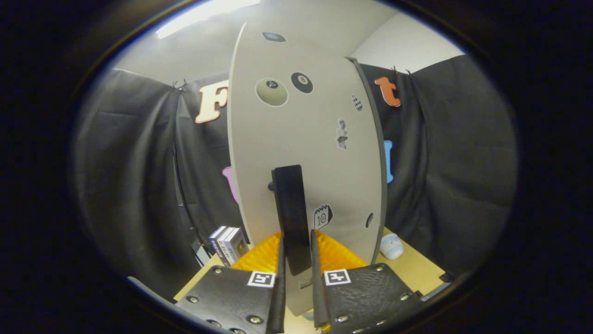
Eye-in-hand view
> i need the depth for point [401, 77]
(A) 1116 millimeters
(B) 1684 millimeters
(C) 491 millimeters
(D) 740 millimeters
D
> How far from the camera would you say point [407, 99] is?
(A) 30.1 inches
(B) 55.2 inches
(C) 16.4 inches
A
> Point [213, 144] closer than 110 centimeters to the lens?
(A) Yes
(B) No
A
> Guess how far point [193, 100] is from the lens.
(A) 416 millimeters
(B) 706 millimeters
B
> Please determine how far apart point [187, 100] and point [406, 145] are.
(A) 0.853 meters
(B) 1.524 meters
B
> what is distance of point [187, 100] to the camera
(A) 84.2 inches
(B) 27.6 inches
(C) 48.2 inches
B
